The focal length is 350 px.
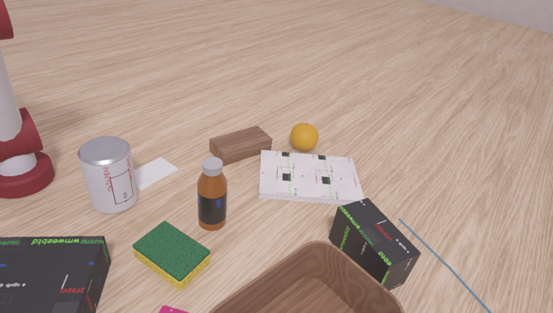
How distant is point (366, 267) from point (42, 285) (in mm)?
413

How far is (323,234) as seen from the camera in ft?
1.944

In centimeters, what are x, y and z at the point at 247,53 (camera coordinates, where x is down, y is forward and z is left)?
(-35.9, 121.7, 10.1)

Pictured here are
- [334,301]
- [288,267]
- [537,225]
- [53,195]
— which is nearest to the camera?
[288,267]

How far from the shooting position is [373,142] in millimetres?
843

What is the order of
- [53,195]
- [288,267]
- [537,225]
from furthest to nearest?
[537,225] → [53,195] → [288,267]

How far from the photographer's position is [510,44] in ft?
5.552

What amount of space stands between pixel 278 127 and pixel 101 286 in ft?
1.684

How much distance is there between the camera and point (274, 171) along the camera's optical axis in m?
0.692

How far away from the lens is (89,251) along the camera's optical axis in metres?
0.447

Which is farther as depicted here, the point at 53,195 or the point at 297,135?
the point at 297,135

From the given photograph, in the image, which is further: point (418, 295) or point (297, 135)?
point (297, 135)

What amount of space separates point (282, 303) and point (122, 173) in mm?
308

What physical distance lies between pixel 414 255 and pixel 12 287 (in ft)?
1.632

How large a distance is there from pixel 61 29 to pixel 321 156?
3.409 feet

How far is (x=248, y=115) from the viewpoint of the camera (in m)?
0.881

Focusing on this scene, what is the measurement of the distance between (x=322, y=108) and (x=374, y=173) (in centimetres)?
27.8

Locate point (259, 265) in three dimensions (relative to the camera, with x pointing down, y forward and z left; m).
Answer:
(0.165, 0.528, 0.026)

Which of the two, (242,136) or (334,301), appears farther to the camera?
(242,136)

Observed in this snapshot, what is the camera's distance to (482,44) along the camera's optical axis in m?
1.646

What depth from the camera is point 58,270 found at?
42.2 centimetres

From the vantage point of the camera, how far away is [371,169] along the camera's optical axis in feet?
2.480

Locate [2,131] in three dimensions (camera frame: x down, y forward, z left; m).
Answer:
(-0.037, 0.513, 0.401)
